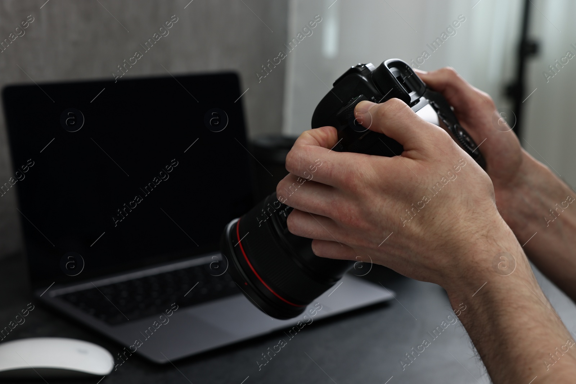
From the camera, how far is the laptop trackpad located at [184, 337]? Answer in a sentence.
It's 74.7 cm away.
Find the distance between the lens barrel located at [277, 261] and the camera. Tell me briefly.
Around 66.9 cm.
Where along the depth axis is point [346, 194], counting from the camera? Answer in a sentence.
The camera is 61.7 cm from point [346, 194].
